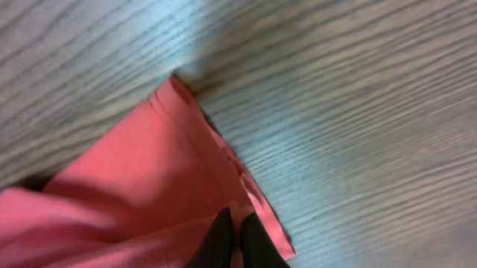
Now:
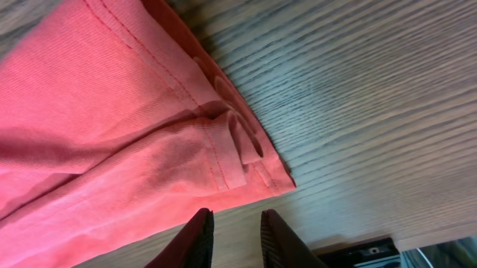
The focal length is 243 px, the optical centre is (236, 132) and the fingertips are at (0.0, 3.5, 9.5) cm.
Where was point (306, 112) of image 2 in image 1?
[299, 193]
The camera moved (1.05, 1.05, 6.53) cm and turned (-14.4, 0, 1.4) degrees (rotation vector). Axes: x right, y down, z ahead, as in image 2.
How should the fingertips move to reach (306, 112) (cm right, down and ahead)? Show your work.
Same point in image 1: (299, 193)
Lens distortion: small, but there's too little parallax to triangulate reliably
Depth by eye: about 14.8 cm
Right of the camera = (x - centre x) * depth / focal length = (306 - 236) * 14.8 / 243 = 4.3 cm
Down from the camera = (y - centre y) * depth / focal length = (112 - 132) * 14.8 / 243 = -1.2 cm
From the fingertips = (right, down, depth) - fingertips = (4.3, -1.2, 14.8) - (0.0, 3.5, 9.5) = (4.3, -4.7, 5.3) cm
If I closed now, would that point be between the fingertips? no
